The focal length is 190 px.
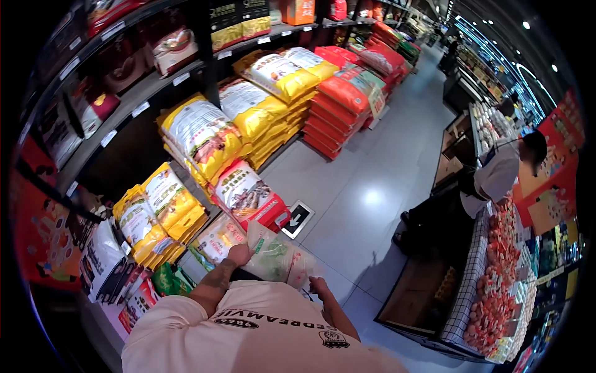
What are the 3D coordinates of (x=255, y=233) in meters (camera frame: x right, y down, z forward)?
(-0.179, 0.180, 0.751)

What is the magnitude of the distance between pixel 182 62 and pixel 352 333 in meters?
1.317

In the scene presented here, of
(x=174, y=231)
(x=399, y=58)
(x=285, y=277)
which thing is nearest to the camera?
(x=285, y=277)

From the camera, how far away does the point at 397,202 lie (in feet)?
5.609

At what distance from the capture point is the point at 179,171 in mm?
1422

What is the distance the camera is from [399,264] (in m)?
1.440

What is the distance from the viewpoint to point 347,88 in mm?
1184

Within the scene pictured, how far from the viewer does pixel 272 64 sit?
118.9cm

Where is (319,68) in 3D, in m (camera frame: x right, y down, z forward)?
(0.159, -1.006, 1.354)

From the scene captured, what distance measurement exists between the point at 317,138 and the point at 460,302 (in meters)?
1.634

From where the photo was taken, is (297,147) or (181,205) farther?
(297,147)

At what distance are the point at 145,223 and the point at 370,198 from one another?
1.800 metres

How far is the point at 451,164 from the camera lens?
1.689 m

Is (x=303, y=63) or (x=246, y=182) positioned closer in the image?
(x=246, y=182)

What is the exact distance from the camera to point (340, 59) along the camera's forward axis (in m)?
1.636

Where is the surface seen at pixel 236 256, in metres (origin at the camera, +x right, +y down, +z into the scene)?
(-0.222, 0.235, 0.617)

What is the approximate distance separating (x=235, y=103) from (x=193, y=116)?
0.337 m

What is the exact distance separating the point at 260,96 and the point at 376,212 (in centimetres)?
137.5

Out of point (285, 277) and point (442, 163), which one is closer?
point (285, 277)

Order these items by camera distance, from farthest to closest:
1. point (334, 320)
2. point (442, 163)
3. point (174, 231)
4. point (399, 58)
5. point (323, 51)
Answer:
point (442, 163)
point (323, 51)
point (399, 58)
point (174, 231)
point (334, 320)

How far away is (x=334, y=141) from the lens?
1.543 metres

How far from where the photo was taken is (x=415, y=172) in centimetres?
187.4

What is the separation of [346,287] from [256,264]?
37.65 inches
